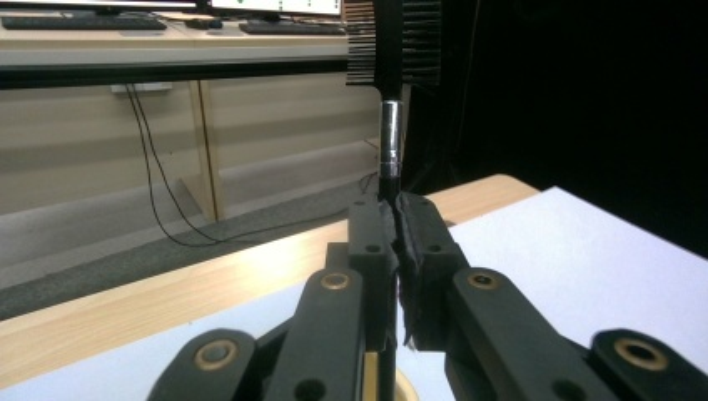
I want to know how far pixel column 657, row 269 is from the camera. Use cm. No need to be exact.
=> 45 centimetres.
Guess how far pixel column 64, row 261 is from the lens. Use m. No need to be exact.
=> 1.28 metres.
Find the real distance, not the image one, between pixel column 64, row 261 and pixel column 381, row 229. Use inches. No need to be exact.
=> 63 inches.
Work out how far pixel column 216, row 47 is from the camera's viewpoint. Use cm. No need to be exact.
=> 114 centimetres.
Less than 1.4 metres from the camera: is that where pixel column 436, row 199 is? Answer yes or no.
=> Yes.
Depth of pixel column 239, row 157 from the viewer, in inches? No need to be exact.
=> 59 inches.
